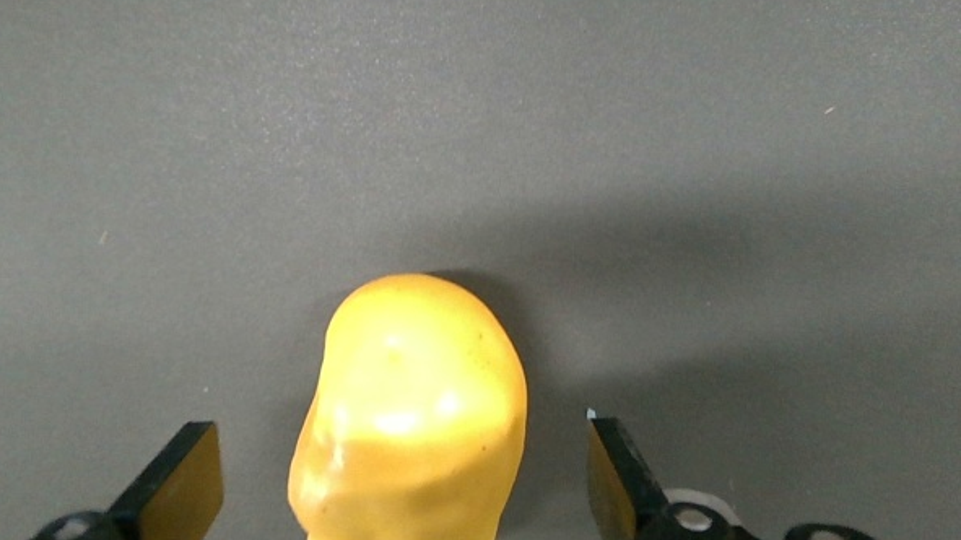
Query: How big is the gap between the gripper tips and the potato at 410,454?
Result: 1.7 cm
